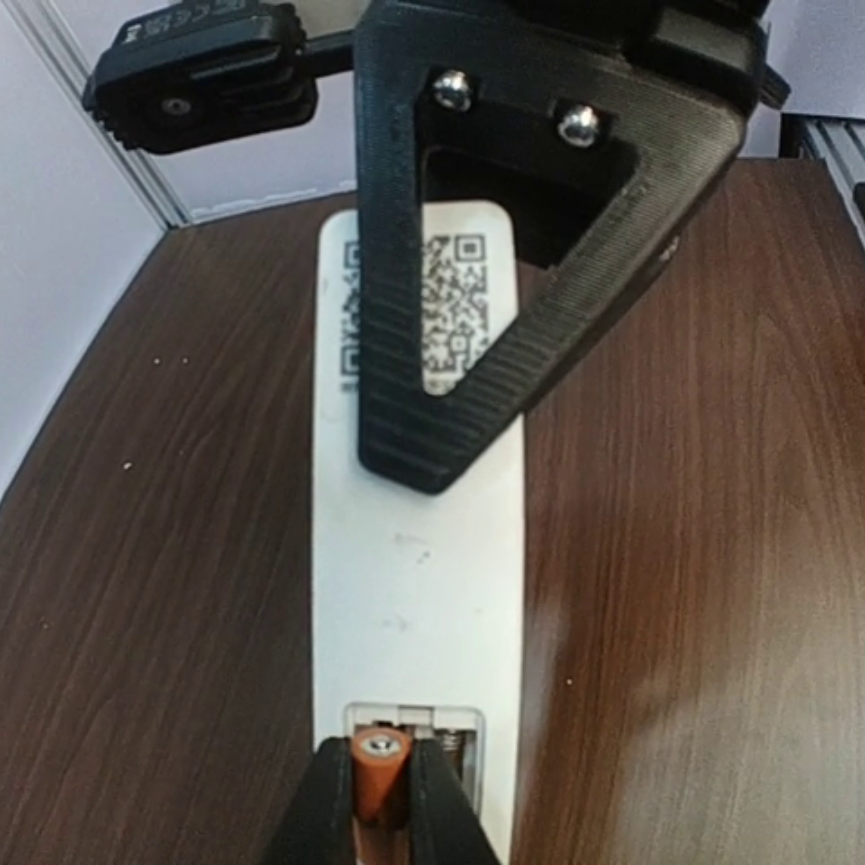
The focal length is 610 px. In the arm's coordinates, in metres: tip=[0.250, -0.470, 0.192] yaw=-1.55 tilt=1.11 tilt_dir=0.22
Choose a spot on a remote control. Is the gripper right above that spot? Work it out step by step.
Remote control: at (417, 577)
Where the gripper would land: (380, 765)
Gap right in the picture ≈ 0.012 m
Gap up in the picture ≈ 0.028 m
Picture right, in the arm's axes = (cos(yaw), sin(yaw)) = (cos(-1.55), sin(-1.55)) = (0.021, -1.000)
Picture up, in the arm's axes = (-sin(yaw), cos(yaw)) = (1.000, 0.021)
Move = gap right × picture right + gap up × picture up = 0.012 × (0.021, -1.000) + 0.028 × (1.000, 0.021) = (0.028, -0.011) m
New position = tip + move = (0.250, -0.470) + (0.028, -0.011) = (0.278, -0.481) m
Distance to move = √(0.028² + (-0.011)²) = 0.030 m
Lined up (within 0.02 m)? 0.030 ≥ 0.02, so no
